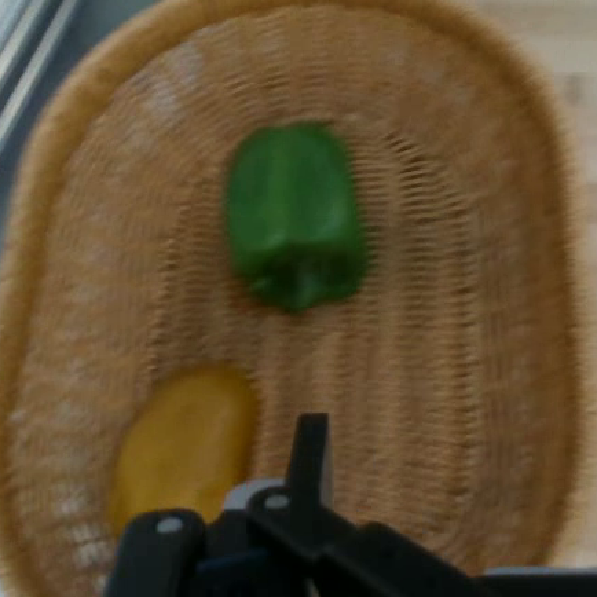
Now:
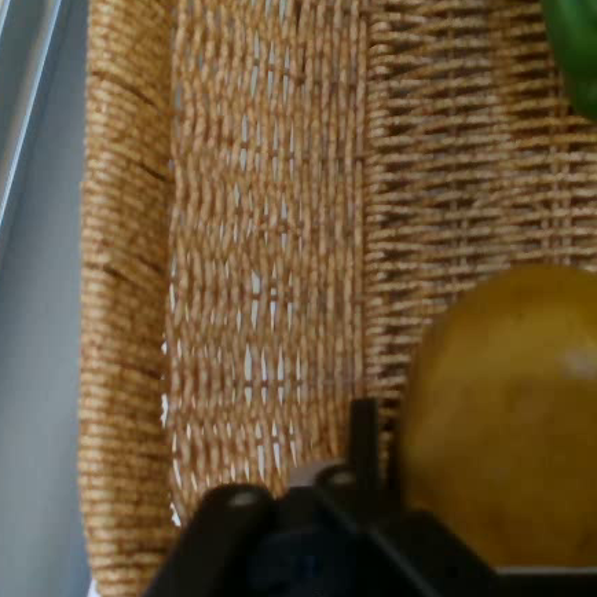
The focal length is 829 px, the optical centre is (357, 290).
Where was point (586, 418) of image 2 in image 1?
[216, 417]
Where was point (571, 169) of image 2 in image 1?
[252, 326]
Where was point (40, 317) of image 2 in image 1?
out of view
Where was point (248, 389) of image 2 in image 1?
[59, 419]
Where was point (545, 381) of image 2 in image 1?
[200, 400]
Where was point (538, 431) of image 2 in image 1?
[194, 421]
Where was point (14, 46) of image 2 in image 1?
out of view
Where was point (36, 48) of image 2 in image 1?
out of view
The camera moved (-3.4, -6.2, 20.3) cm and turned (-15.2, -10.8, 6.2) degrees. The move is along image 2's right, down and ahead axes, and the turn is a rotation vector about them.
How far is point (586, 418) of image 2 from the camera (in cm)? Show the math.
Match in image 1: (216, 417)
Lens distortion: small
Without the rotation = (216, 417) rotated by (15.2, 10.8, -6.2) degrees = (377, 201)
Disparity in y = 201 - 418 = -217 px
Pixels from centre = 201 - 290 = -89 px
Depth = (focal length * move down - pixels from centre * move ahead) / disparity = (829 * (-6.2) - (-89) * 20.3) / (-217) = (-5139.8 - (-1806.7)) / (-217) = -3333.1 / (-217) = 15.4 cm
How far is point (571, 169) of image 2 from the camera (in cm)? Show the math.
Match in image 1: (252, 326)
Lens distortion: small
Without the rotation = (252, 326) rotated by (15.2, 10.8, -6.2) degrees = (401, 106)
Disparity in x = 401 - 571 = -170 px
Pixels from centre = 401 - 357 = 44 px
Depth = (focal length * move right - pixels from centre * move ahead) / disparity = (829 * (-3.4) - 44 * 20.3) / (-170) = (-2818.6 - 893.2) / (-170) = -3711.8 / (-170) = 21.8 cm
